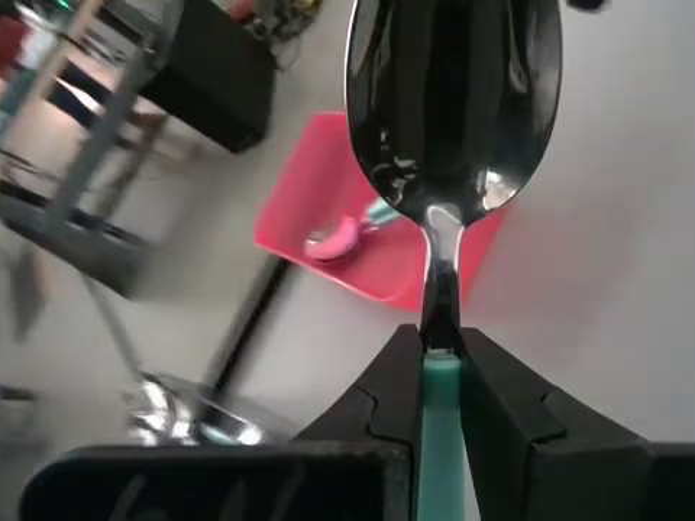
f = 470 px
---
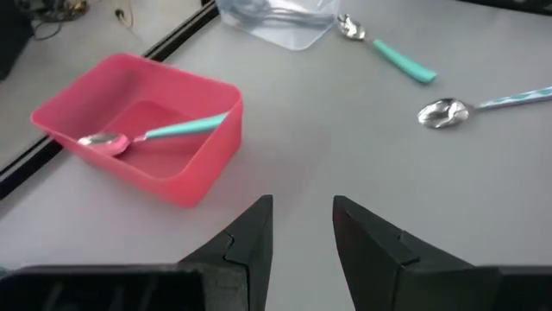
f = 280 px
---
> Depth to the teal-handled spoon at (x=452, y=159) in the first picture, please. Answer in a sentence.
It's roughly 0.09m from the lens.
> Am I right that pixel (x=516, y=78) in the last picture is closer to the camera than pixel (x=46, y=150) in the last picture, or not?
No
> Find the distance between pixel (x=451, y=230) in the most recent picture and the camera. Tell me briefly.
Estimated at 0.26m.
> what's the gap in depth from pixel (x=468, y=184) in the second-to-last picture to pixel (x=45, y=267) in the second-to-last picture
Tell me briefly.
4.07m.
